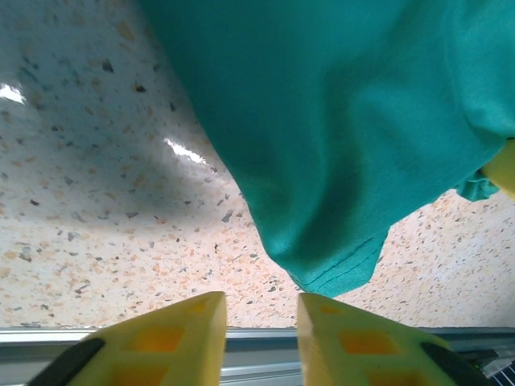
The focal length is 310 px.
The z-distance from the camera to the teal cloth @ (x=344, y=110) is 9.6 centimeters.
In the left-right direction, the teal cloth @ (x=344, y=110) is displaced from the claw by 2.5 centimeters right.
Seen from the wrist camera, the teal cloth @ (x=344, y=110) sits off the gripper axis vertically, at 5.2 centimeters up.
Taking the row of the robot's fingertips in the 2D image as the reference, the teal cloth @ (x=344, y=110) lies above it.
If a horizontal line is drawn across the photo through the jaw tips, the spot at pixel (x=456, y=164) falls above it.
